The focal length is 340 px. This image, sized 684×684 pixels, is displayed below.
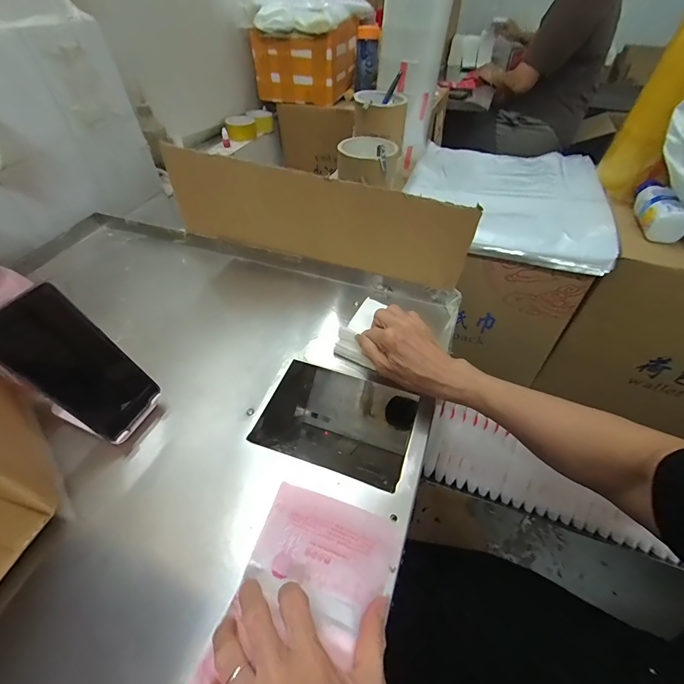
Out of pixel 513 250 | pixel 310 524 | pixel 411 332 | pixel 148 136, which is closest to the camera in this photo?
pixel 310 524

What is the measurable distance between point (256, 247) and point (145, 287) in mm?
195

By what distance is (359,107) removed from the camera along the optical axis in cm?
58.9

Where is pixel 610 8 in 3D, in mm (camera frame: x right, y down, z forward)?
(837, -1041, 1076)

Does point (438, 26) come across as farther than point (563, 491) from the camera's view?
Yes

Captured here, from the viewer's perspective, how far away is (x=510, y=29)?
140.5cm

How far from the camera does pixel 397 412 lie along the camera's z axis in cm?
55.3

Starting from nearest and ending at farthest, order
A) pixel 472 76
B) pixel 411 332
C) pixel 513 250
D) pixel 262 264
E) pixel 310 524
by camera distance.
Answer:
pixel 310 524
pixel 411 332
pixel 513 250
pixel 262 264
pixel 472 76

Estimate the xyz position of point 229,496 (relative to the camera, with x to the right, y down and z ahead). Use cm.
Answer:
(-18.9, 25.8, 57.8)

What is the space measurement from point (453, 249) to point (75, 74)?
71.5cm

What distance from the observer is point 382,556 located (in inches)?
12.15

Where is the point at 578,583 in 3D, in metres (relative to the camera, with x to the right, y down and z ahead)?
(0.584, 0.598, 0.852)

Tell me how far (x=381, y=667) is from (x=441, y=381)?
0.791 ft

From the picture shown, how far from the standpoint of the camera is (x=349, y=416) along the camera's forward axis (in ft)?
1.881

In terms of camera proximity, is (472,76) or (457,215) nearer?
(457,215)

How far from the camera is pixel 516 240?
0.547 m

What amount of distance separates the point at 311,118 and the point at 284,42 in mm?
193

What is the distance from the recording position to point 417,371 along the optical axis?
1.241ft

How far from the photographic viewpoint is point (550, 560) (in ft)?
2.916

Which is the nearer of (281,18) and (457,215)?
(457,215)

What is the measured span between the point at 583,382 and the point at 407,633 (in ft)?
1.779

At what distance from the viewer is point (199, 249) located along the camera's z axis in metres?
0.620

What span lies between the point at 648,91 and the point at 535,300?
35.6cm
